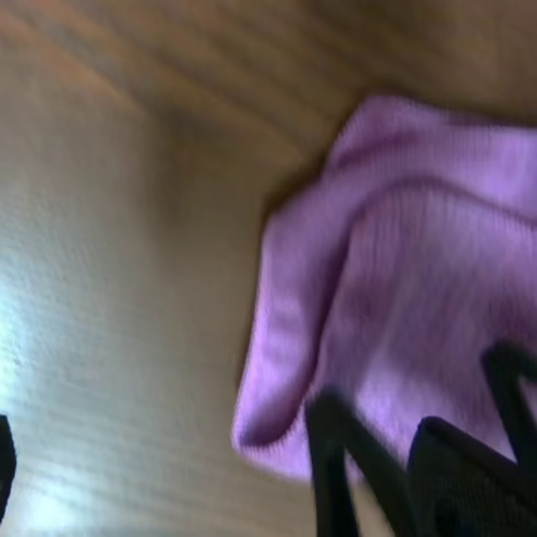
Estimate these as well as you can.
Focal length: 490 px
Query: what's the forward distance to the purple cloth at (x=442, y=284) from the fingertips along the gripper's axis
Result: Around 11.4 centimeters.
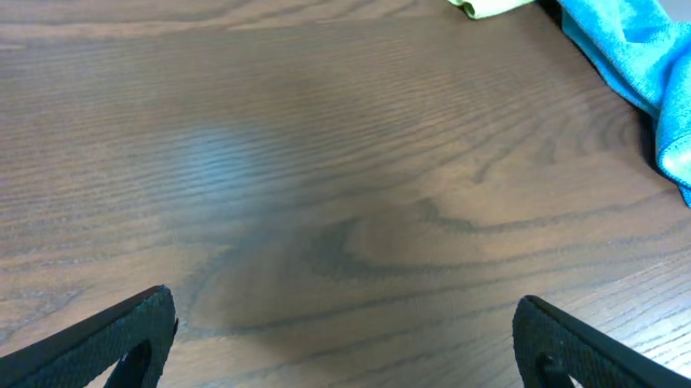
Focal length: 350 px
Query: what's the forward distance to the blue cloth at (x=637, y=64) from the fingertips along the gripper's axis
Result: Around 26.6 centimeters.
